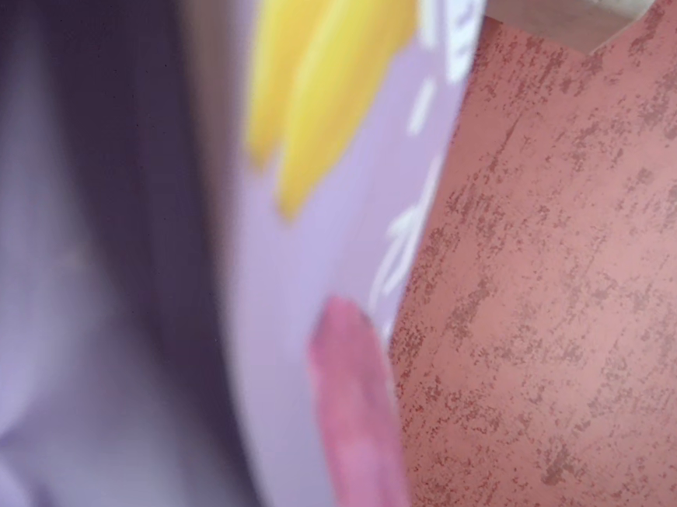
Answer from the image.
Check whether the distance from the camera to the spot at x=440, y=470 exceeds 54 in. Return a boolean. false
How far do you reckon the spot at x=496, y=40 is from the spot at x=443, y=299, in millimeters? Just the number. 260
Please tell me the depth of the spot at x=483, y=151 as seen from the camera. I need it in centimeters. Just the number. 59.1
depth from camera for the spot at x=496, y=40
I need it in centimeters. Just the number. 57.1
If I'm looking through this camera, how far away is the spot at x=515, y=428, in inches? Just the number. 25.3
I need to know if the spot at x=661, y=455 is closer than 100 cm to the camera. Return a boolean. true
